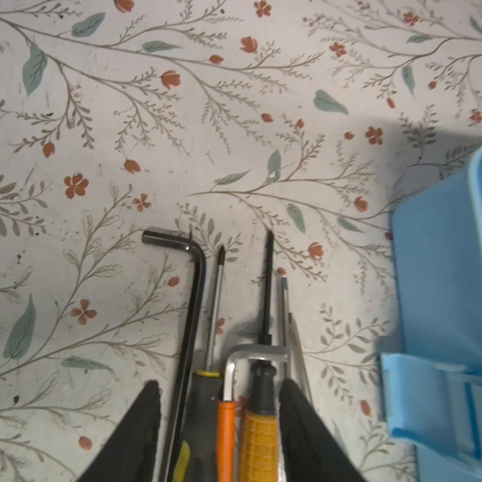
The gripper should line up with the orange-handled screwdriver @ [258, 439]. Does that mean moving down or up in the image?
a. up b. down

b

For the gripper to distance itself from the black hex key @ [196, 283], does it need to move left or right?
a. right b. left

a

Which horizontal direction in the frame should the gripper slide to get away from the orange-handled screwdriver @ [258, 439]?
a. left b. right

a

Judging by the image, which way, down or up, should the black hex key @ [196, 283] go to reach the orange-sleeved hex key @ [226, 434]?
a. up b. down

b

